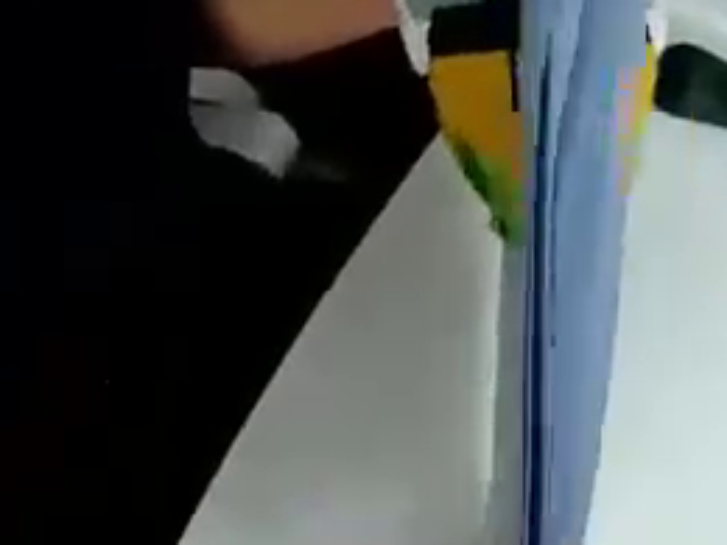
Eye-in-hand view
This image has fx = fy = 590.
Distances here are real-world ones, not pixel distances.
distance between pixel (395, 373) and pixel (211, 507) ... 11.9 centimeters
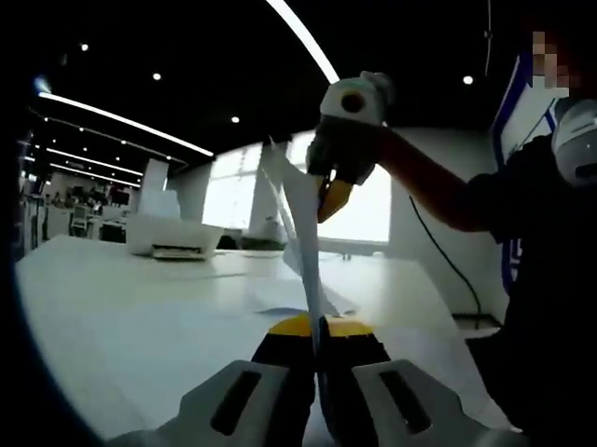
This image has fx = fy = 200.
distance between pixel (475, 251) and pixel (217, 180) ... 505.8 centimeters
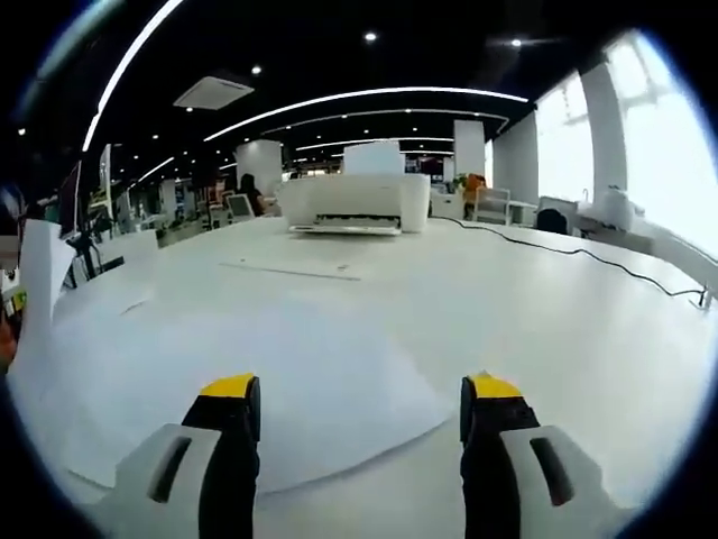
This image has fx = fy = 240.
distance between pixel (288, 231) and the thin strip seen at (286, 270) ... 32.5 centimeters
